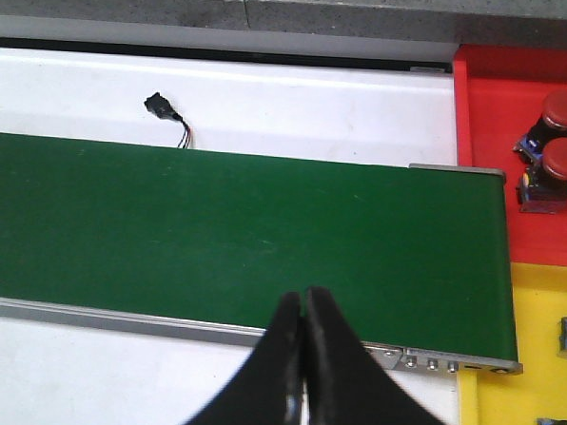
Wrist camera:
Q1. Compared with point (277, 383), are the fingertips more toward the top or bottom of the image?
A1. top

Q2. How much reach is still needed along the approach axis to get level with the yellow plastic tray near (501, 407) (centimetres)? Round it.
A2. 18

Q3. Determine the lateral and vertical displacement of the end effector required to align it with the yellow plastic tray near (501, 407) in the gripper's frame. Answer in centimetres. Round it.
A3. 15 right, then 20 down

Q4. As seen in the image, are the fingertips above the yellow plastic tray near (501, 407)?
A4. yes

